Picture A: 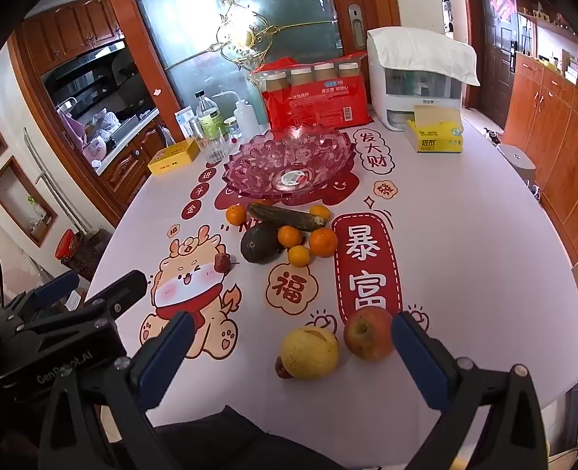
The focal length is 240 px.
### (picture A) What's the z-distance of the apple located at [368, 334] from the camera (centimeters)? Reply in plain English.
It's about 22.9 centimetres away.

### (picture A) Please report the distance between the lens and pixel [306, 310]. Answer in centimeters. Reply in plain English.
31.9 centimetres or so.

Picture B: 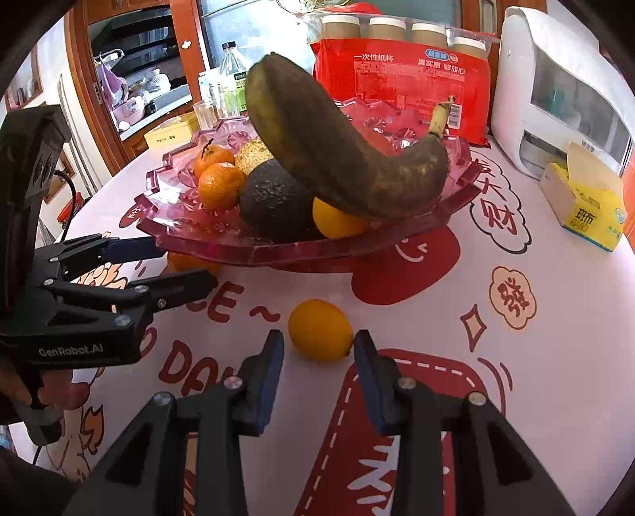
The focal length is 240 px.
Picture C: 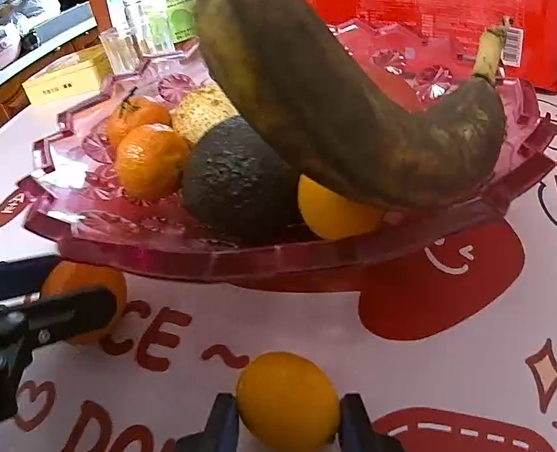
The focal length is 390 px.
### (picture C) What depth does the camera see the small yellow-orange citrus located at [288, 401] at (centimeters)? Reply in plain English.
It's 9.9 centimetres away.

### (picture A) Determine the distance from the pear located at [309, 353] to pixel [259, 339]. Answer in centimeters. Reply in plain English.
Around 11.0 centimetres.

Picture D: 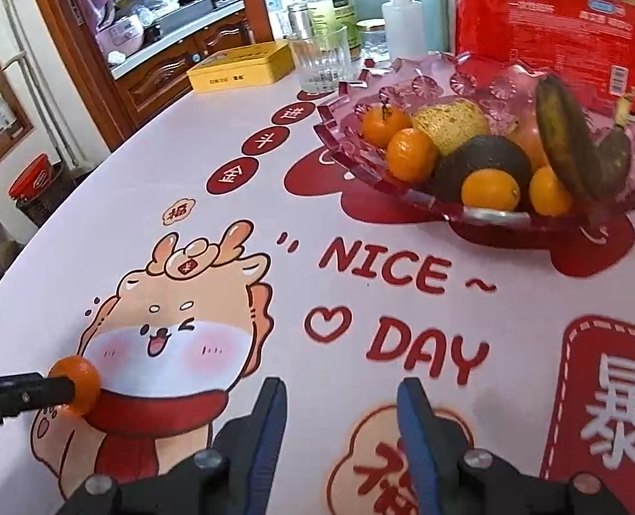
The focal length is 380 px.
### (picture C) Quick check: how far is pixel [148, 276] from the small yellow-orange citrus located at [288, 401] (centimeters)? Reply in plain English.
Somewhere around 5.3 centimetres.

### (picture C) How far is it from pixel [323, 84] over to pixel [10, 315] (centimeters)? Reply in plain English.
It's about 12.1 centimetres.

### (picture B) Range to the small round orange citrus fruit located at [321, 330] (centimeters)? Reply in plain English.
The camera is 11.7 centimetres from the small round orange citrus fruit located at [321, 330].

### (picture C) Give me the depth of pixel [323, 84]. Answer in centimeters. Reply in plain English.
About 7.9 centimetres.

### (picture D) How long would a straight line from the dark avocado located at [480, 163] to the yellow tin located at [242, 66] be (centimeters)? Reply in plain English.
I get 47.1 centimetres.

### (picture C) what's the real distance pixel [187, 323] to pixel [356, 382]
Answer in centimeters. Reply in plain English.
~8.0 centimetres

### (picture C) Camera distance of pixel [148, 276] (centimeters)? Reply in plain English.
Maybe 10.4 centimetres.

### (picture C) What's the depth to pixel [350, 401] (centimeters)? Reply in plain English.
Estimated at 10.4 centimetres.

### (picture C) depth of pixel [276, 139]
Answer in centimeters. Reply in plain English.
8.7 centimetres.

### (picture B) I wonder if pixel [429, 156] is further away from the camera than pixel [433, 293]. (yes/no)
no

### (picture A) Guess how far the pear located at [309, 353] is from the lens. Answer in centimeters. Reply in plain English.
About 21.9 centimetres from the camera.

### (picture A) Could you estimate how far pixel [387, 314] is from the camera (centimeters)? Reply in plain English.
About 24.1 centimetres.

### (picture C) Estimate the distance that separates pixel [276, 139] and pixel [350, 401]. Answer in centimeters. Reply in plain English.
Best guess: 7.7 centimetres.

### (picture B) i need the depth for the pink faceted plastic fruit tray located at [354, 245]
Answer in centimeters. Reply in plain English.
Around 8.9 centimetres.

